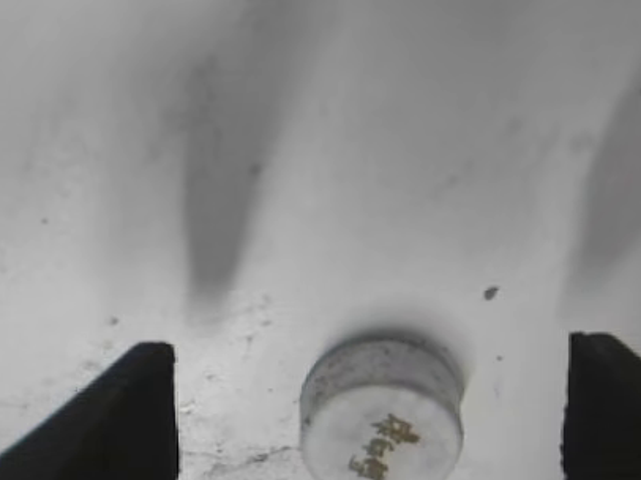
dist the surface at (152, 185) to the surface at (393, 37): 4 cm
can see the cap: yes
depth of the surface at (348, 236): 13 cm
